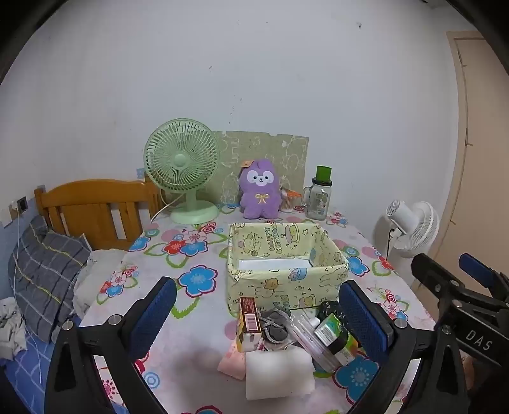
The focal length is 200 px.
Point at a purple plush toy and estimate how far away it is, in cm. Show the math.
Location: (258, 182)
Edge pixels: (241, 190), (279, 188)
Span in the image = sqrt((279 - 241)^2 + (190 - 188)^2) = 38 px
Actual span ≈ 13.0 cm
Distance = focal length * actual span / span in the image = 200 * 13.0 / 38 = 68.4 cm
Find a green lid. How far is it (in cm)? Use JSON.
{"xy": [322, 171], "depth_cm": 61.2}
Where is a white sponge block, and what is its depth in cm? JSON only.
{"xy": [274, 374], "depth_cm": 19.0}
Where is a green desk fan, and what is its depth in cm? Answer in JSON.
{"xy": [183, 148], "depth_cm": 45.8}
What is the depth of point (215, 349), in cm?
24.3
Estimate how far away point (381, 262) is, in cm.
44.8
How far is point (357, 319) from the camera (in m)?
0.08
